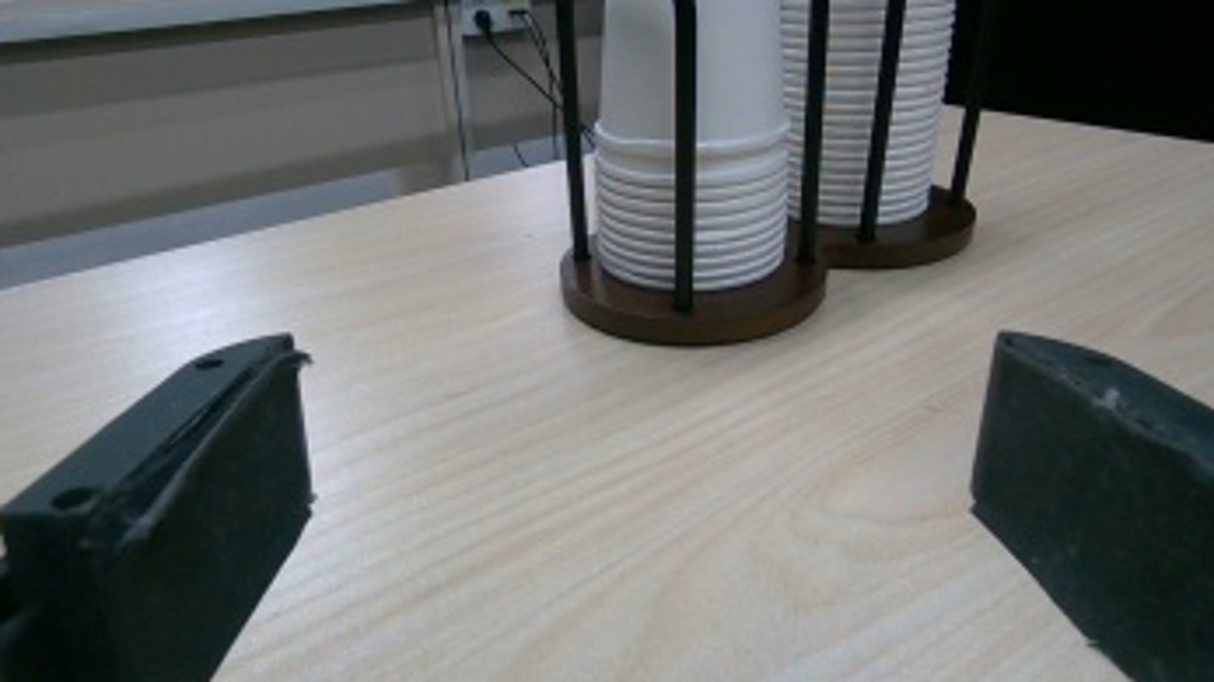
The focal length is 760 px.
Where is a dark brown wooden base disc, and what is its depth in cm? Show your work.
Pixel: (736, 316)
Opposite edges: (565, 300), (824, 291)
Span in pixels = sqrt((824 - 565)^2 + (300 - 291)^2) = 259 px
Physical span ≈ 9.7 cm
Distance = focal length * physical span / span in pixels = 760 * 9.7 / 259 = 28.5 cm
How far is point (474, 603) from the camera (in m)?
0.171
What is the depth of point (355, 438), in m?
0.231
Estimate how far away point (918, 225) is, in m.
0.332
